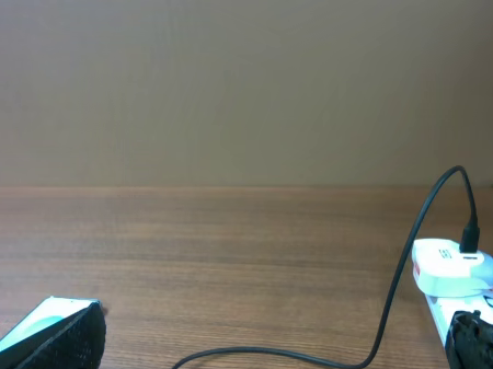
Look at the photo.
I'd like the distance from the camera to the socket near (456, 268). Measure in inches.
13
For alignment with the socket near (456, 268), what lateral step should the arm take (inches)? Use signs: + is left.
-6
